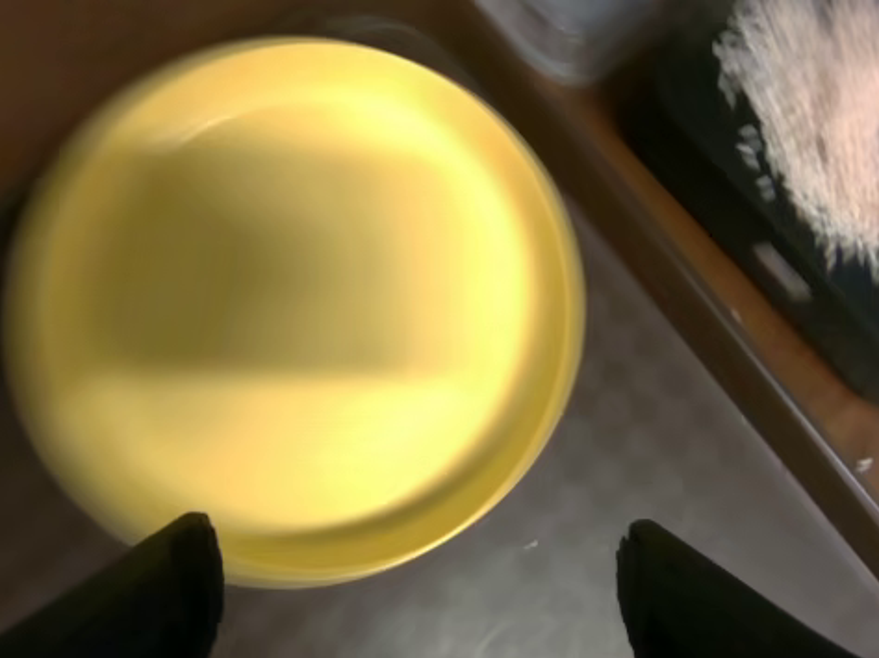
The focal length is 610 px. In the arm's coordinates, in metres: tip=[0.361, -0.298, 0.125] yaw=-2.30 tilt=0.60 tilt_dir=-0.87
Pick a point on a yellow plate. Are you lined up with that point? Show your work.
Yellow plate: at (293, 314)
Where the gripper would land, going straight down: (384, 476)
Offset right in the image ≈ -0.034 m
Offset up in the image ≈ 0.058 m
Image right, in the arm's axes = (cos(yaw), sin(yaw)) = (cos(-2.30), sin(-2.30)) = (-0.666, -0.746)
Image up, in the arm's axes = (-sin(yaw), cos(yaw)) = (0.746, -0.666)
Move = offset right · image right + offset up · image up = -0.034 · (-0.666, -0.746) + 0.058 · (0.746, -0.666) = (0.066, -0.013) m
Goal = tip + move = (0.361, -0.298) + (0.066, -0.013) = (0.427, -0.311) m
Length of the move = √(0.066² + (-0.013)²) = 0.067 m
Lined up (within 0.02 m)? 0.067 ≥ 0.02, so no
